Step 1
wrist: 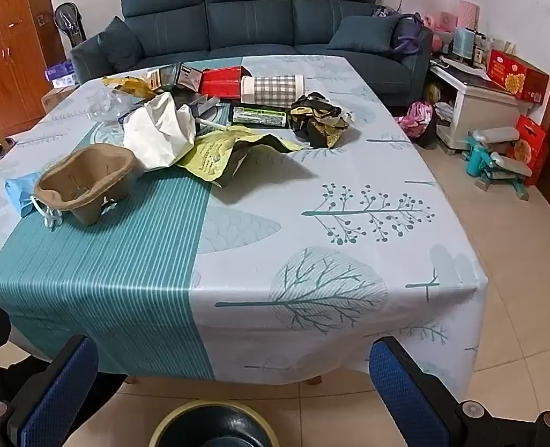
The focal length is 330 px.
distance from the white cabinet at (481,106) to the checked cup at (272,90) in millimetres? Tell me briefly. About 1920 mm.
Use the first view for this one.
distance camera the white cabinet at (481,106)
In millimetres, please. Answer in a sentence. I'd estimate 1720 mm.
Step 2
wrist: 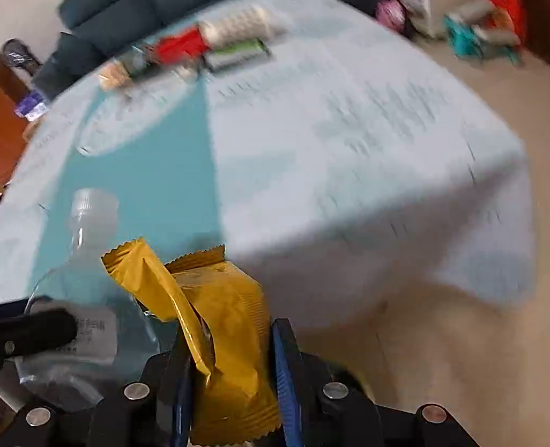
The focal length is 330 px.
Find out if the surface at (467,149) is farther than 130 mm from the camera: Yes
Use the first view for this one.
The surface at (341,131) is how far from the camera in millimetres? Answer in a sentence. That's 441 mm.
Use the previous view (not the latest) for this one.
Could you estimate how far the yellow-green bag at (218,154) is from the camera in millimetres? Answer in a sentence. It's roughly 317 mm from the lens.
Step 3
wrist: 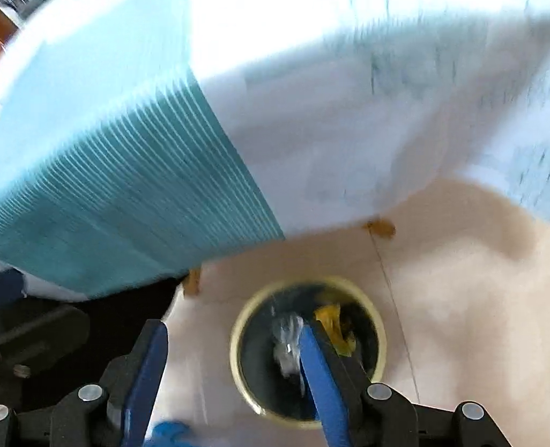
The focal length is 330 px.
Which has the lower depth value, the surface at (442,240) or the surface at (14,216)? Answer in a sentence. The surface at (14,216) is nearer.
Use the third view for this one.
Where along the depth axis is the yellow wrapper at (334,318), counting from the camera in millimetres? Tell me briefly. About 655 mm.
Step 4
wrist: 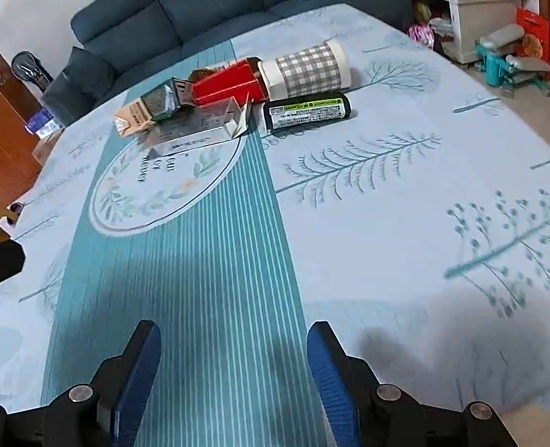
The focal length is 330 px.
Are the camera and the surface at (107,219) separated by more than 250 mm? Yes
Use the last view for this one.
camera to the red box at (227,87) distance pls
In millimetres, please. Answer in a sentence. The red box at (227,87) sits about 394 mm away.
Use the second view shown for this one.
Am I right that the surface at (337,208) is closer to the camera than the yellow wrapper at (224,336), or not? No
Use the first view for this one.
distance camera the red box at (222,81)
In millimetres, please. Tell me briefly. Estimated at 516 mm.
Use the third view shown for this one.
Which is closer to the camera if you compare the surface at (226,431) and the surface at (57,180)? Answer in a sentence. That's the surface at (57,180).
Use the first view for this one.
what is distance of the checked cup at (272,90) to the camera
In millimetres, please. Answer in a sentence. The camera is 466 mm from the checked cup at (272,90).
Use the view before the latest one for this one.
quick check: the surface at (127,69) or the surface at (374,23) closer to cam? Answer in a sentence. The surface at (374,23) sits closer.
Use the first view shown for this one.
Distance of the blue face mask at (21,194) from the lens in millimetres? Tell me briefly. Maybe 338 mm.
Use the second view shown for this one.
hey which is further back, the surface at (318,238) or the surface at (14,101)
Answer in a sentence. It would be the surface at (14,101).
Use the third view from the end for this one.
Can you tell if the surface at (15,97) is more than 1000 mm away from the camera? Yes
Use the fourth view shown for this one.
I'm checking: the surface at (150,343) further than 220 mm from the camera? No
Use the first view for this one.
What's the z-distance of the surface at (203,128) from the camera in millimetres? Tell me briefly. About 450 mm.
